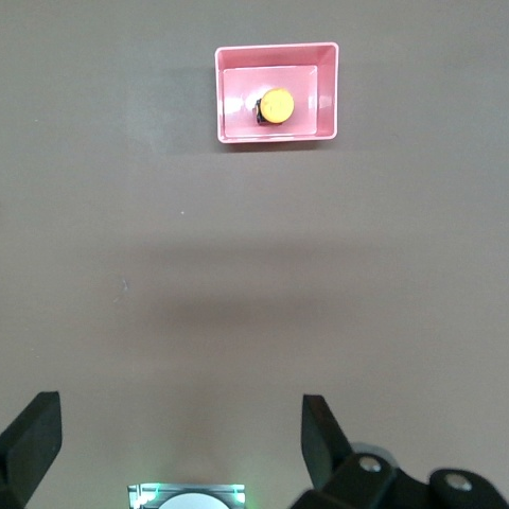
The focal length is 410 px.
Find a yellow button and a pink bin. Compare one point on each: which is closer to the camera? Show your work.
Yellow button: at (277, 105), depth ≈ 47.7 cm
Pink bin: at (248, 71), depth ≈ 54.3 cm
Depths: 47.7 < 54.3
Answer: yellow button
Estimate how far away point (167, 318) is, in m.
0.625
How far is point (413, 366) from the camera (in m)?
0.636
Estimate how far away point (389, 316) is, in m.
0.619
